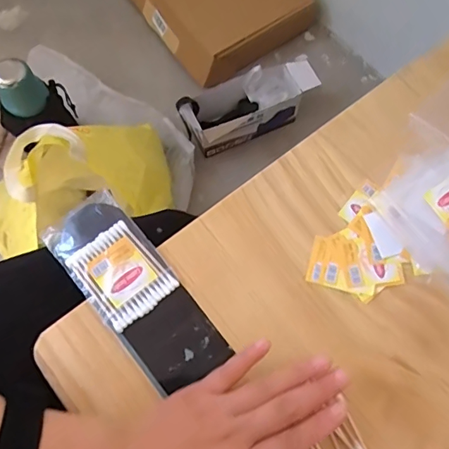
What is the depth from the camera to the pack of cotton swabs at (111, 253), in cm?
38.0
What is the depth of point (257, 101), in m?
0.92
